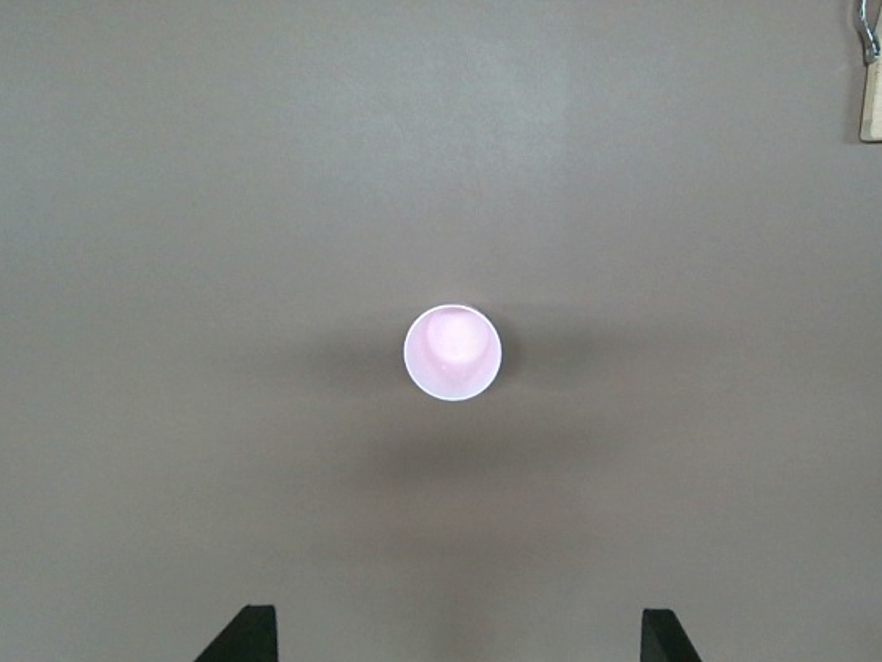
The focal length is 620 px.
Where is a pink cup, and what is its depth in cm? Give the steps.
Location: (452, 342)
Edges: (405, 352), (500, 352)
Span in the image = 500 − 405 = 95 px
Actual span ≈ 8.2 cm
Depth = focal length × actual span ÷ span in the image = 620 × 8.2 ÷ 95 = 53.5 cm
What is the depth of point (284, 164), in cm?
51.2
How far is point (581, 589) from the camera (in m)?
0.64
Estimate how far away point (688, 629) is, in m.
0.66
